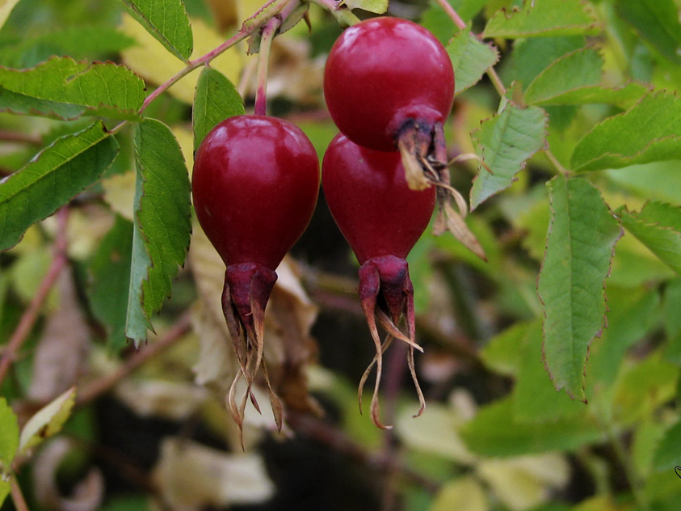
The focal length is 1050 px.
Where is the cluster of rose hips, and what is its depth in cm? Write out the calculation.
Position in the image: (355, 183)
Edge pixels: (229, 404), (418, 26)
Size in pixels = √((418 - 229)² + (404 - 26)²) = 423 px
Real size ≈ 5.0 cm
Distance from the camera = focal length × real size / size in pixels = 1050 × 5.0 / 423 = 12.4 cm
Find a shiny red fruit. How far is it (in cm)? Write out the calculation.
Position in the image: (254, 188)
Edge pixels: (248, 263), (260, 117)
Size in pixels = √((260 - 248)² + (263 - 117)²) = 146 px
Real size ≈ 1.7 cm
Distance from the camera = focal length × real size / size in pixels = 1050 × 1.7 / 146 = 12.2 cm
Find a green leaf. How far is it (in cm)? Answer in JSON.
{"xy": [14, 204], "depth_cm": 12.8}
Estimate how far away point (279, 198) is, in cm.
12.5
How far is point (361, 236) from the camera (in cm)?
12.6
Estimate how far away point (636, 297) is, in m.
0.19
